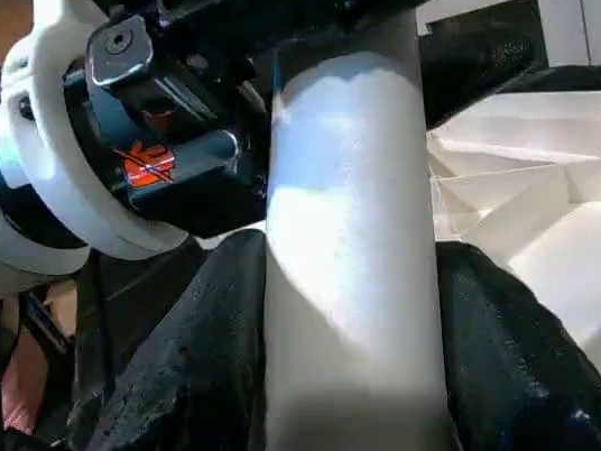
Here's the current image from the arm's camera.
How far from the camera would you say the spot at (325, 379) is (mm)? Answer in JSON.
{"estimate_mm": 81}
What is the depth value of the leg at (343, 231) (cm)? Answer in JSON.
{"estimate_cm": 8.9}
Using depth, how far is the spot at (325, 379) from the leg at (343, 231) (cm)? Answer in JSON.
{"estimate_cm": 2.8}
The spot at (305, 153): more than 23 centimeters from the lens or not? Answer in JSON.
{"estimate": false}
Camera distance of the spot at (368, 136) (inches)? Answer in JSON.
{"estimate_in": 3.8}
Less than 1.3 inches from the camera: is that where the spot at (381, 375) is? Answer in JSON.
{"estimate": false}
